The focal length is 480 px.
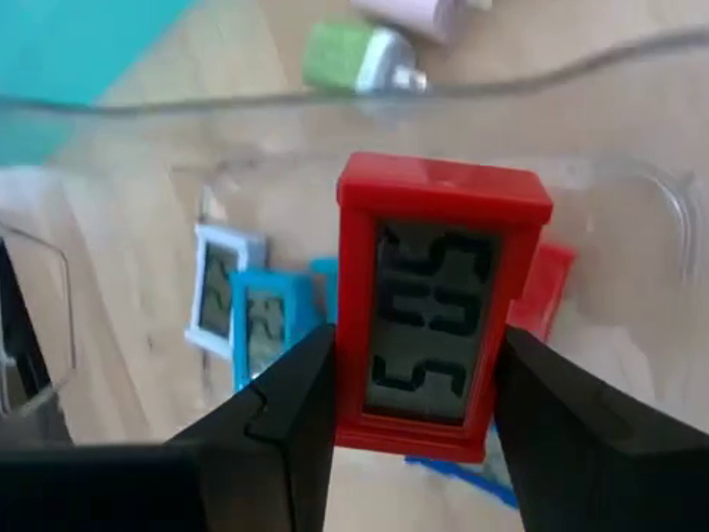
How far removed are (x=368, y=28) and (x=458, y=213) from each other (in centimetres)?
14.7

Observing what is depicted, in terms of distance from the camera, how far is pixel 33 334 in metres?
0.362

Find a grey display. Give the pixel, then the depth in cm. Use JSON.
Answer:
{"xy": [442, 297], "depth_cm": 8.2}

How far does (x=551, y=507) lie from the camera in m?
0.073

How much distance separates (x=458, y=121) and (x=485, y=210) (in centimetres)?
13.1

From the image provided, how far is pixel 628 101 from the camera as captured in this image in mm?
161

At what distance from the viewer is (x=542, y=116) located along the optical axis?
175 millimetres

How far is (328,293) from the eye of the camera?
0.225m

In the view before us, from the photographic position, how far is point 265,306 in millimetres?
227

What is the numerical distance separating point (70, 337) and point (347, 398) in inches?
12.45

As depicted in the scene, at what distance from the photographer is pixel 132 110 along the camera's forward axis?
28.2cm

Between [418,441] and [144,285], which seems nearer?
[418,441]

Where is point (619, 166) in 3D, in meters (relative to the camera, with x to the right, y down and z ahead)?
(0.093, -0.035, 0.165)

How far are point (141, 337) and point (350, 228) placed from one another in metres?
0.266

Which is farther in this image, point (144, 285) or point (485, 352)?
point (144, 285)

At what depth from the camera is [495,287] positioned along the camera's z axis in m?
0.079

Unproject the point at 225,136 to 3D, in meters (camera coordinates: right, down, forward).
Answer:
(-0.067, -0.067, 0.251)

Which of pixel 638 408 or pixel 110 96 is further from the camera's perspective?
pixel 110 96
